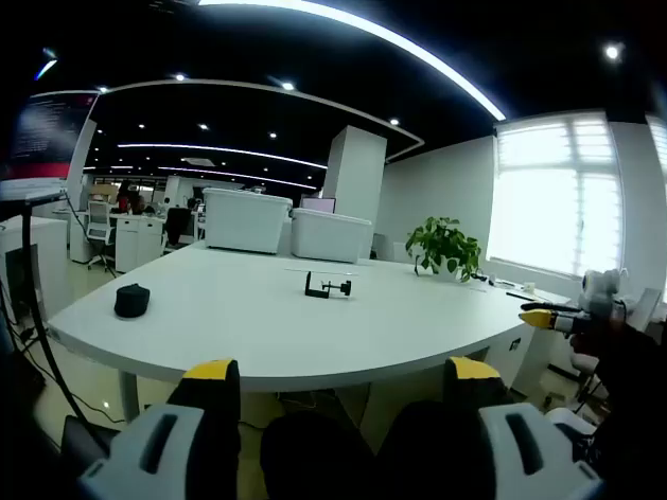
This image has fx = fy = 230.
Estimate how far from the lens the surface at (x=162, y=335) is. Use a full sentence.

The surface at (x=162, y=335) sits 0.7 feet from the camera.

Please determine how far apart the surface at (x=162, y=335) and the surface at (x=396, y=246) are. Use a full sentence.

The 3D distance between the surface at (x=162, y=335) and the surface at (x=396, y=246) comes to 5.5 feet.

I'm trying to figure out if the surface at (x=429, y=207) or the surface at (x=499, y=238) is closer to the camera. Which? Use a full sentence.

For the surface at (x=429, y=207) versus the surface at (x=499, y=238), closer to the camera is the surface at (x=499, y=238).

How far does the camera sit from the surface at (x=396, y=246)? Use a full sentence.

Looking through the camera, the surface at (x=396, y=246) is about 5.6 feet away.

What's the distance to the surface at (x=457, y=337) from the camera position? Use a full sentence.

The camera sees the surface at (x=457, y=337) at a depth of 1.1 feet.

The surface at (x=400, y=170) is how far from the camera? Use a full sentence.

The surface at (x=400, y=170) appears at a camera distance of 14.0 feet.

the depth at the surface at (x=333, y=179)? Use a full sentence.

The surface at (x=333, y=179) is at a depth of 11.1 feet.

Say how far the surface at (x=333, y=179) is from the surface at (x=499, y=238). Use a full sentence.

The distance of the surface at (x=333, y=179) from the surface at (x=499, y=238) is about 8.3 feet.

